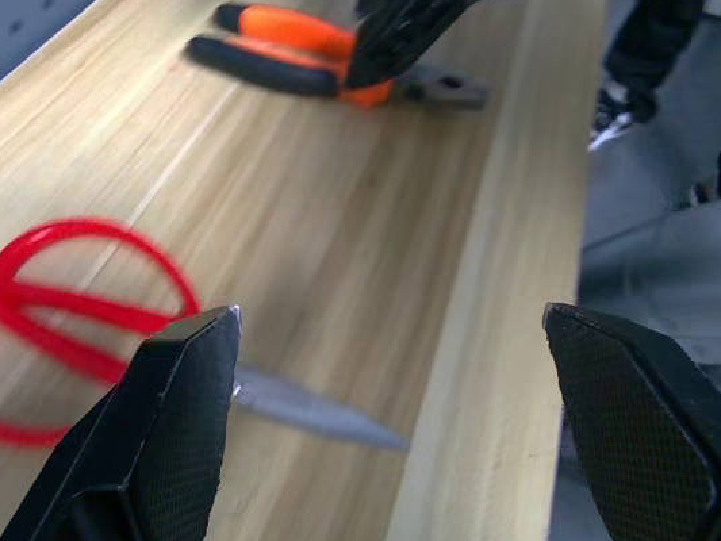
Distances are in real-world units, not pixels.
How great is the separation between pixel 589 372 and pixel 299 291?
5.49 inches

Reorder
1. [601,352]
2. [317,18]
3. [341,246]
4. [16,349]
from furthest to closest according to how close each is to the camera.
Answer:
[317,18]
[341,246]
[16,349]
[601,352]

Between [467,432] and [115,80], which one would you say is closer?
[467,432]

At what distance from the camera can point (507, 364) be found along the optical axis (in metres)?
0.209

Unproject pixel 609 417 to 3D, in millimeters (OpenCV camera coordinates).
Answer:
(37, 22, 80)

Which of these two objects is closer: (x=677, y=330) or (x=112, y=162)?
(x=112, y=162)

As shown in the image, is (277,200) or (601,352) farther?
(277,200)

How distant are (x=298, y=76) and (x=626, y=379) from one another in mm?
240

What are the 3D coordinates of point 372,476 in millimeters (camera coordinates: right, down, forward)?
(4, 69, 177)

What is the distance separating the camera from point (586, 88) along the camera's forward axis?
0.331 m

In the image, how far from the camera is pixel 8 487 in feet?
0.512

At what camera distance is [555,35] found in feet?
1.166

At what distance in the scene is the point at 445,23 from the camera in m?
0.240

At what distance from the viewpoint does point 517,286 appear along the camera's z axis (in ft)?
0.757

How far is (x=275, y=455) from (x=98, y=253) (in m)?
0.106

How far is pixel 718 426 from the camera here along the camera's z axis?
62mm

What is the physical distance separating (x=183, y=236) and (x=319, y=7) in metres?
0.188

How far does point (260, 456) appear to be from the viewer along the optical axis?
175mm

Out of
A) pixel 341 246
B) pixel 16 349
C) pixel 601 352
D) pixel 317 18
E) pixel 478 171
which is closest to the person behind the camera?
pixel 601 352

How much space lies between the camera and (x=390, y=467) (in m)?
0.180

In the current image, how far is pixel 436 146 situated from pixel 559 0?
0.654 feet

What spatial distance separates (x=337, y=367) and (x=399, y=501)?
0.051 meters

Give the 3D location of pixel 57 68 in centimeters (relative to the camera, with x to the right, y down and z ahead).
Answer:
(-15.0, -10.1, 25.9)
